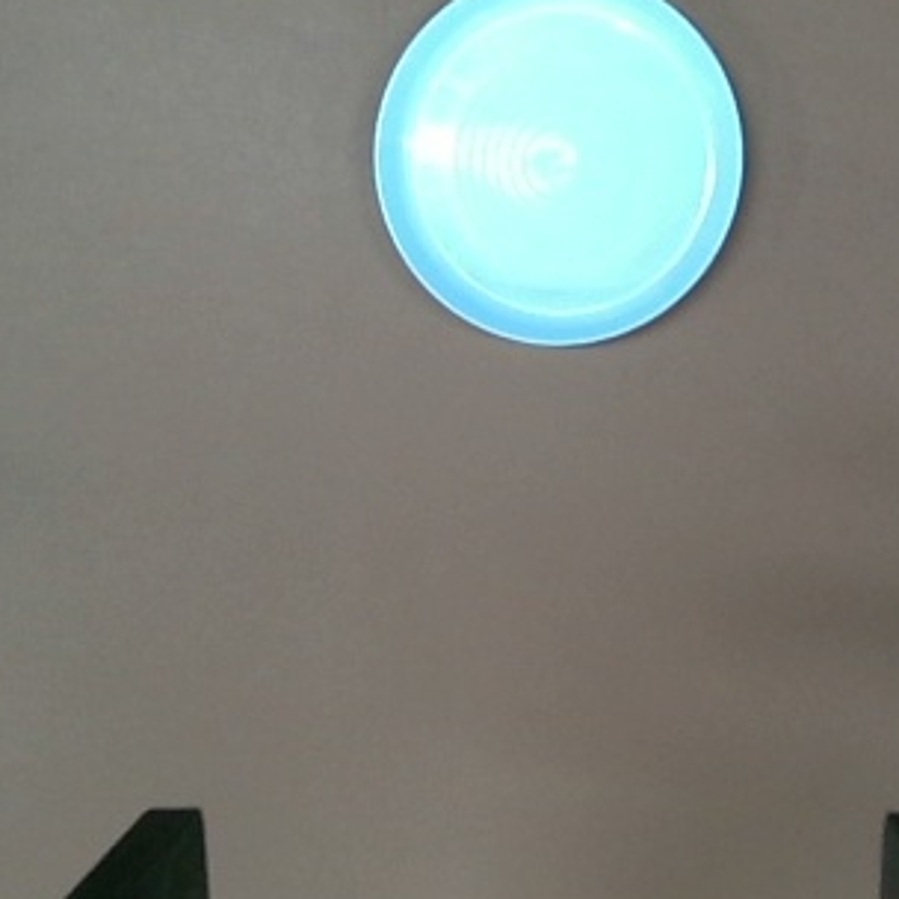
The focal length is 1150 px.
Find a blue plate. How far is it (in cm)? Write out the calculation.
Position in the image: (557, 122)
Endpoints: (377, 156), (740, 156)
Apparent span = 740 - 377 = 363 px
True span ≈ 18.3 cm
Depth = focal length × true span / apparent span = 1150 × 18.3 / 363 = 58.0 cm
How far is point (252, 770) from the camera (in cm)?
65.4
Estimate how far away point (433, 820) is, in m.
0.653
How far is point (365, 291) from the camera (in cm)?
60.7
